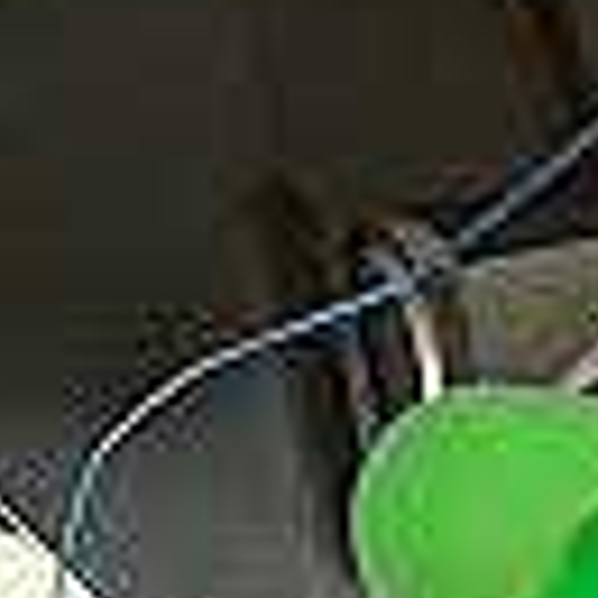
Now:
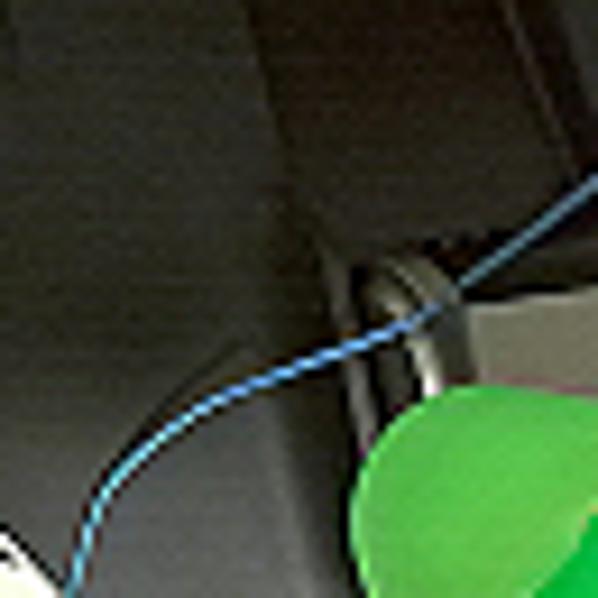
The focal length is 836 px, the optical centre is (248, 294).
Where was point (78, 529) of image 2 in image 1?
[69, 495]
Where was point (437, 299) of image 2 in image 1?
[428, 262]
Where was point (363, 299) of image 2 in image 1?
[356, 262]
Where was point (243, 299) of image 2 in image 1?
[237, 264]
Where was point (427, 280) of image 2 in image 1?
[421, 242]
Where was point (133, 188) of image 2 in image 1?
[125, 153]
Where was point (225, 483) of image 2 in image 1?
[218, 448]
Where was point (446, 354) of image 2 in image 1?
[439, 314]
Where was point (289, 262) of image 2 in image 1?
[283, 227]
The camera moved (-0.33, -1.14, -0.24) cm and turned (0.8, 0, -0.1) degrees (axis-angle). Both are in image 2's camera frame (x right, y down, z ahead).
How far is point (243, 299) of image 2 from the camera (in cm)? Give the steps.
Same point in image 1: (237, 264)
Lens distortion: small
Without the rotation = (237, 264) rotated by (-0.8, 0, 0.1) degrees = (237, 276)
Parallax in y = 276 - 299 = -23 px
Pixels from centre = 276 - 294 = -18 px
Depth = (focal length × move down - pixels from centre × move ahead) / parallax = (836 × (-1.14) - (-18) × (-0.24)) / (-23) = (-953.04 - 4.32) / (-23) = -957.36 / (-23) = 41.6 cm
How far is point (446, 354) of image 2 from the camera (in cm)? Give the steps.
Same point in image 1: (439, 314)
Lens distortion: small
Without the rotation = (439, 314) rotated by (-0.8, 0, 0.1) degrees = (439, 326)
Parallax in y = 326 - 354 = -28 px
Pixels from centre = 326 - 294 = 32 px
Depth = (focal length × move down - pixels from centre × move ahead) / parallax = (836 × (-1.14) - 32 × (-0.24)) / (-28) = (-953.04 - (-7.68)) / (-28) = -945.36 / (-28) = 33.8 cm
